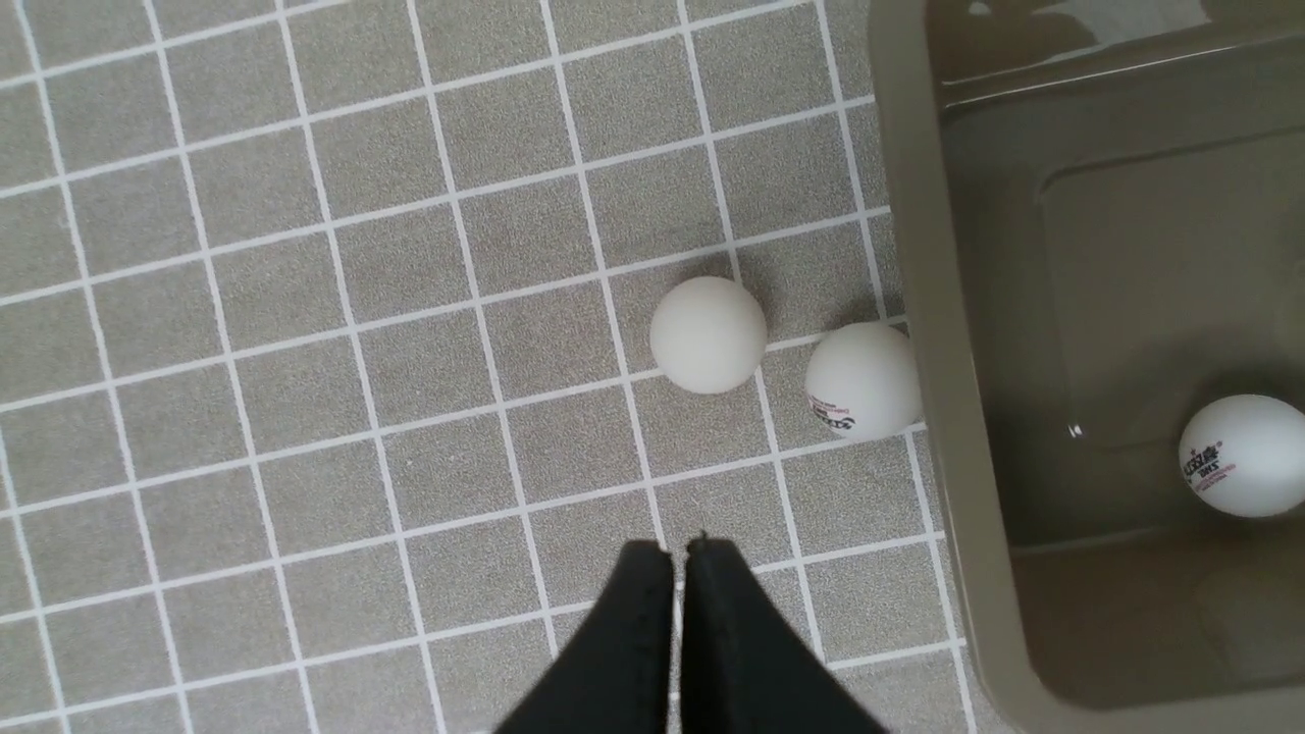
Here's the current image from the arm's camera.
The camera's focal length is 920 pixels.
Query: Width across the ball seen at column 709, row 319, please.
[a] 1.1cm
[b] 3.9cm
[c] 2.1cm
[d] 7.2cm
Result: b
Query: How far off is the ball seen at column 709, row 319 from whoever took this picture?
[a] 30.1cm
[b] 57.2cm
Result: a
